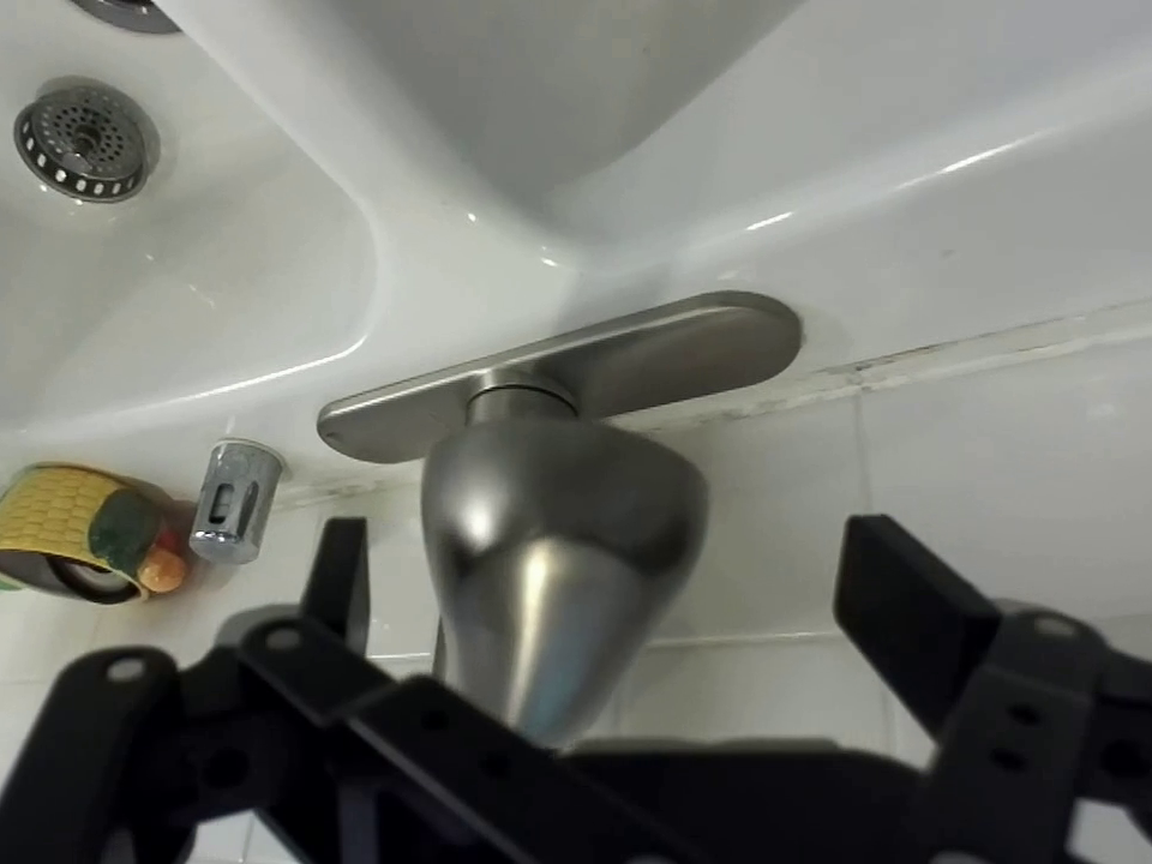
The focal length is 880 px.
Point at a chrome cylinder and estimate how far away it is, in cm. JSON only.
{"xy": [237, 502], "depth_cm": 51.1}
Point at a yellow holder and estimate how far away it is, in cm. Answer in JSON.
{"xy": [63, 521], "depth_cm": 56.0}
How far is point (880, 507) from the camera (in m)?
0.365
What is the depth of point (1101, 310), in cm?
33.3
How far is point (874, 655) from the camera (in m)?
0.148
